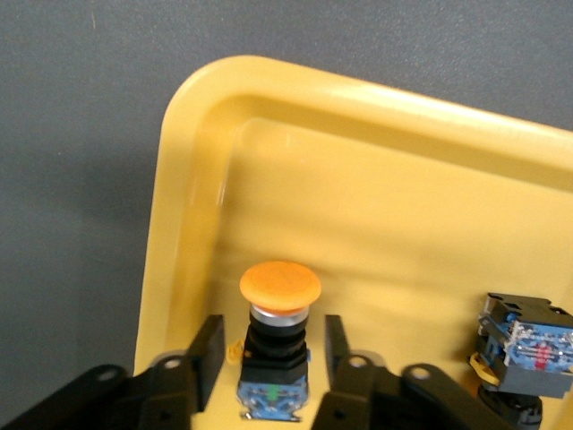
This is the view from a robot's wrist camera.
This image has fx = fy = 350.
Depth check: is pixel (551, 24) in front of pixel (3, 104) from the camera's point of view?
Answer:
yes
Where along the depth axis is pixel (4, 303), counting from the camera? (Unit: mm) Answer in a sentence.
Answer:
The estimated depth of pixel (4, 303) from the camera is 208 millimetres.
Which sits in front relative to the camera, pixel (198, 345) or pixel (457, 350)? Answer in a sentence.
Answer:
In the depth comparison of pixel (198, 345) and pixel (457, 350), the closer one is pixel (198, 345).
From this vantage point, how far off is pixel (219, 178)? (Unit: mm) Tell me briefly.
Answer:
The scene depth at pixel (219, 178) is 170 millimetres.
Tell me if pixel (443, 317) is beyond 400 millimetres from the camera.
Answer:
no
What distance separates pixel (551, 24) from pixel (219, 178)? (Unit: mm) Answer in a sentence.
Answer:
The actual distance between pixel (551, 24) and pixel (219, 178) is close to 165 millimetres.
